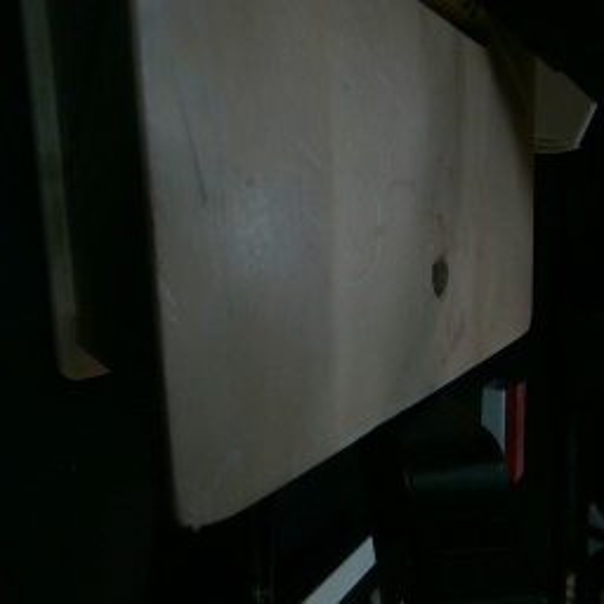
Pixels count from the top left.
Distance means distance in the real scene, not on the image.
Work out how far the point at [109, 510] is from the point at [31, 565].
24 millimeters.

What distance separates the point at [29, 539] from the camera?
121 millimeters.

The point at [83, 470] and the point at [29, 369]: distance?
33 millimeters.

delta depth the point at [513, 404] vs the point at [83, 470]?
247 millimeters.

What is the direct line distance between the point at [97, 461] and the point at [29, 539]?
25 millimeters.

